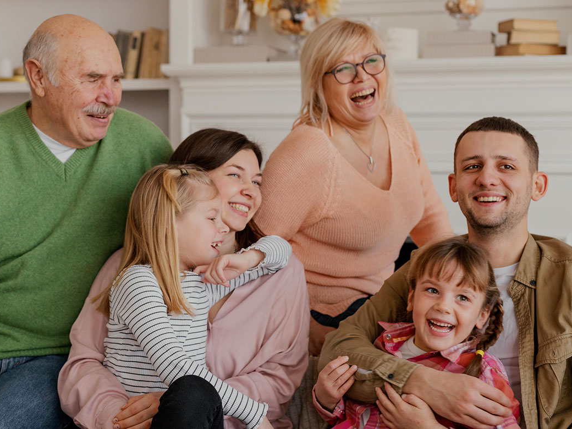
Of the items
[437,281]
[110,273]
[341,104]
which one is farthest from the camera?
[341,104]

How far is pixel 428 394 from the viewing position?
134 cm

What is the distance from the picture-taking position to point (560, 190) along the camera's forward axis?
8.94ft

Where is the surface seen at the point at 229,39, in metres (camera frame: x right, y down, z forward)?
(-0.29, -0.88, 3.23)

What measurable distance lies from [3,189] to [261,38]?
5.93 ft

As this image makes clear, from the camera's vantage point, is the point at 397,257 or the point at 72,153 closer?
the point at 72,153

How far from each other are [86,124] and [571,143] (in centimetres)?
198

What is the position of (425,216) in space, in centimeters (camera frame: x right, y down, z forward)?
(48, 1, 221)

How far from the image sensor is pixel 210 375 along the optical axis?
1.37m

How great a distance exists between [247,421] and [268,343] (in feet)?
0.83

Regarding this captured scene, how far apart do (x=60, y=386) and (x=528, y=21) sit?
7.40ft

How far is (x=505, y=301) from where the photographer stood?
1.47 m

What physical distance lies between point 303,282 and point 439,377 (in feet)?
1.57

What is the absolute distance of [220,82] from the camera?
2.92 m

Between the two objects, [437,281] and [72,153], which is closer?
[437,281]

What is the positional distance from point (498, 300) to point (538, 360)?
0.49 ft

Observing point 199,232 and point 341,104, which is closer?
point 199,232

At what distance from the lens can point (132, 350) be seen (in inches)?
59.4

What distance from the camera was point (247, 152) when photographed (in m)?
1.77

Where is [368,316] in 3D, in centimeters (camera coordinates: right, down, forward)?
(21, 26, 162)

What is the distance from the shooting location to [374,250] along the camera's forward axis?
78.8 inches

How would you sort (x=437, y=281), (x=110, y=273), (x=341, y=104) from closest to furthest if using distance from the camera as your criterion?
(x=437, y=281), (x=110, y=273), (x=341, y=104)

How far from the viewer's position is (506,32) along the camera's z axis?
8.94 feet
